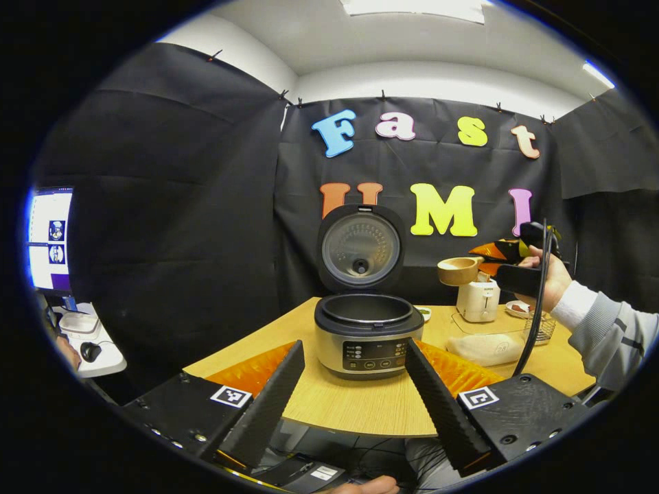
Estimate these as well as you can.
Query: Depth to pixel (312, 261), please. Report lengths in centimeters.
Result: 111.1 cm
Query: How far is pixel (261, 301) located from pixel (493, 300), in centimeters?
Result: 104.3 cm
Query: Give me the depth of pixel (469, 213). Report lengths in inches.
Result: 36.6 in
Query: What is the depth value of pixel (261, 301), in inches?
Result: 42.2 in
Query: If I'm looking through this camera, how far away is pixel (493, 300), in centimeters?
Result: 57.2 cm
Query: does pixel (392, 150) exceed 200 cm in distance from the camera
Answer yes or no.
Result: no
